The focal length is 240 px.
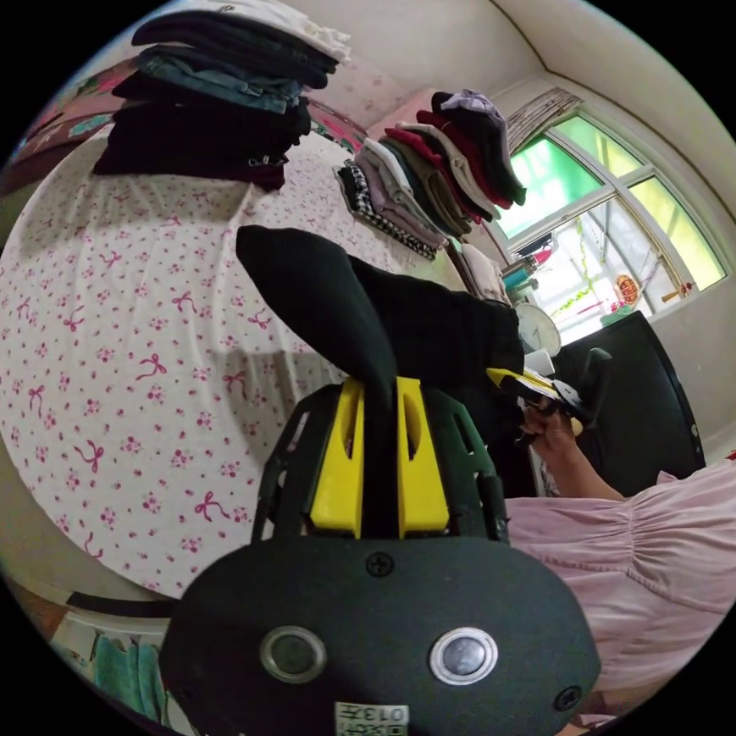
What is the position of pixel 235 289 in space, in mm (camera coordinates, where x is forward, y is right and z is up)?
(338, -210, 126)

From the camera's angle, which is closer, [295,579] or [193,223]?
[295,579]

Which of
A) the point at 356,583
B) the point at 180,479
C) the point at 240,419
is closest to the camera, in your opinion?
the point at 356,583

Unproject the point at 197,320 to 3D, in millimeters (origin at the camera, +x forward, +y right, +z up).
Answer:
(281, -236, 68)

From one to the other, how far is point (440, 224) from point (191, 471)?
101.4 cm

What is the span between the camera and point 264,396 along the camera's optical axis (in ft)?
1.01

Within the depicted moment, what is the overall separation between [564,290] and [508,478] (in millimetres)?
4353

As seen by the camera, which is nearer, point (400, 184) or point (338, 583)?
point (338, 583)

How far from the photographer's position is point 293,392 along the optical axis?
0.34 meters

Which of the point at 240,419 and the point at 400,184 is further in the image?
the point at 400,184

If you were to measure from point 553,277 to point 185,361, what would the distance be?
207.39 inches

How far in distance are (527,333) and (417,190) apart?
1146mm

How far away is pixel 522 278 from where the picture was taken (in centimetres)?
148.0

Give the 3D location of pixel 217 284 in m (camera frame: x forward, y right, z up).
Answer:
(0.317, -0.233, 0.131)

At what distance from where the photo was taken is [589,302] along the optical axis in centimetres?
302.8

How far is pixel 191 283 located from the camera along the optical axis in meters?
0.29

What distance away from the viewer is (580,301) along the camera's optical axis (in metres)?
3.18

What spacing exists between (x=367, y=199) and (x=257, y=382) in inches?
27.75

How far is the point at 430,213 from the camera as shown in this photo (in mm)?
740

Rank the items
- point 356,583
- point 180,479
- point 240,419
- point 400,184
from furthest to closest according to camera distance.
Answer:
point 400,184
point 240,419
point 180,479
point 356,583

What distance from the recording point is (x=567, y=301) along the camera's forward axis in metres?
3.38

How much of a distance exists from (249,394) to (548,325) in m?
1.82

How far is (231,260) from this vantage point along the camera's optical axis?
34.8cm
